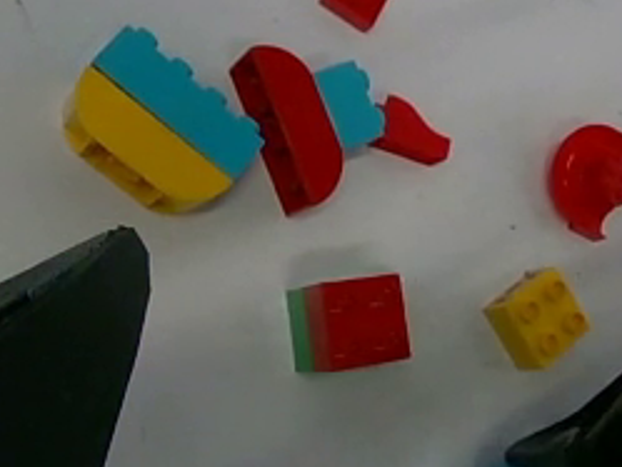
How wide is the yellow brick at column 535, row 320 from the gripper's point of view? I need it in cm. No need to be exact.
4
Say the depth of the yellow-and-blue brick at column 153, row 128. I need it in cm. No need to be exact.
34
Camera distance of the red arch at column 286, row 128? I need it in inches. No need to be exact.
14
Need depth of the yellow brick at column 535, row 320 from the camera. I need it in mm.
408
